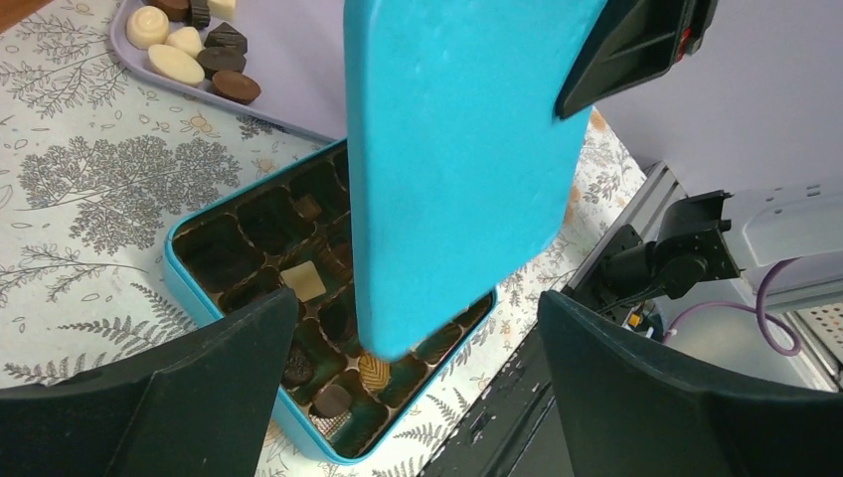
**From which side should air be blown at the lilac tray located at (290,29) to move it away from the photo's middle, left or right?**
right

**Would swinging the camera left bring the lilac tray located at (290,29) closer to the middle of the image?**
yes

